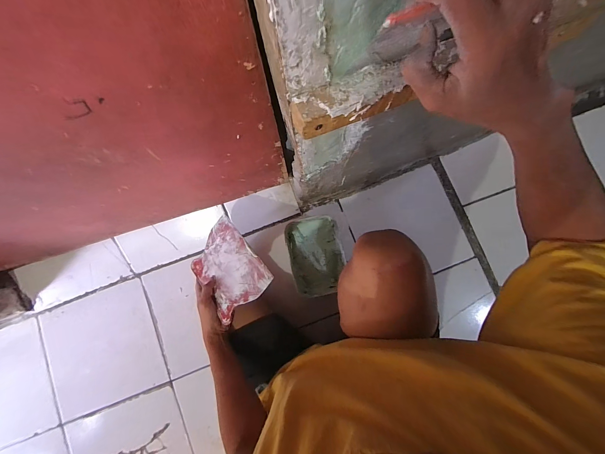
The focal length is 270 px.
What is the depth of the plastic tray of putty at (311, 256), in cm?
70.9
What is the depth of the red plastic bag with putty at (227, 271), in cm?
55.3
